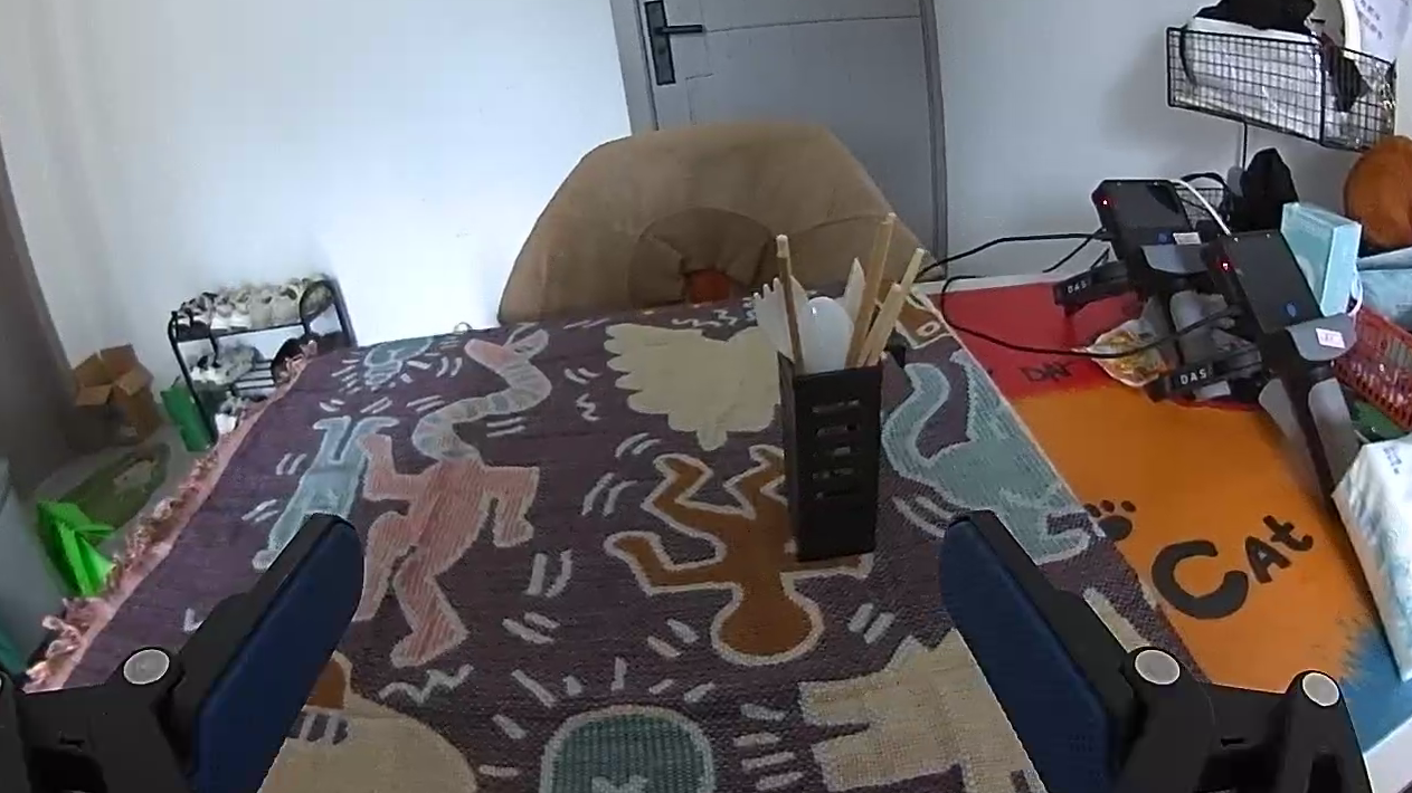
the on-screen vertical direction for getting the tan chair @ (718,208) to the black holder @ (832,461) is down
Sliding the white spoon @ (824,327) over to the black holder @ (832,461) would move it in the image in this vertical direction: down.
